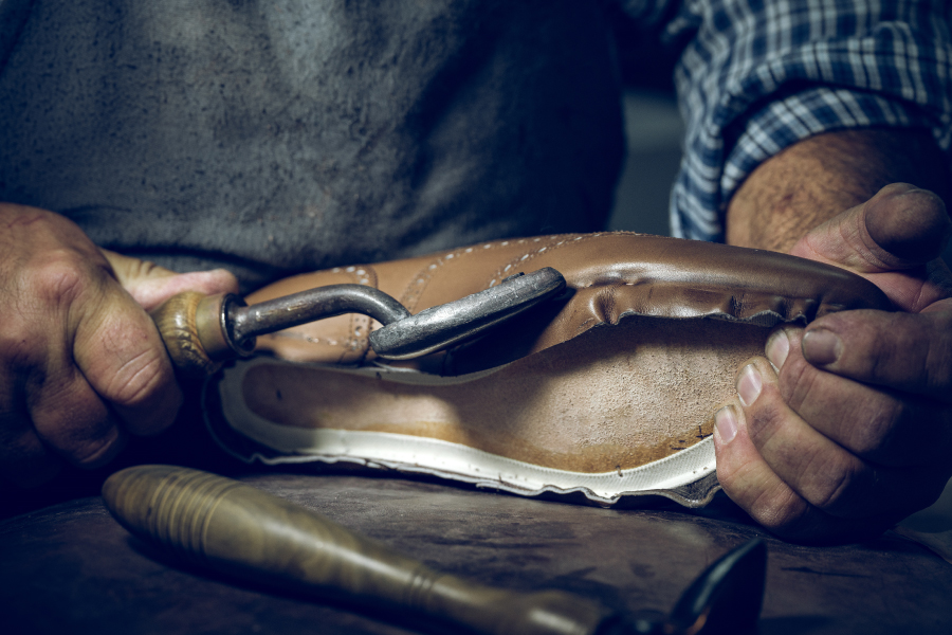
camera proximity the spot at pixel 731,267 vs the spot at pixel 51,107 = The spot at pixel 731,267.
distance from camera to the brown leather shoe near 533,370 = 27.6 cm.
distance from the spot at pixel 731,267 to the brown leather shoe near 533,370 = 8.7 cm.
lens-to-spot at pixel 238,24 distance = 31.5 cm.
the spot at pixel 8,257 depth from viewpoint = 26.3 cm.
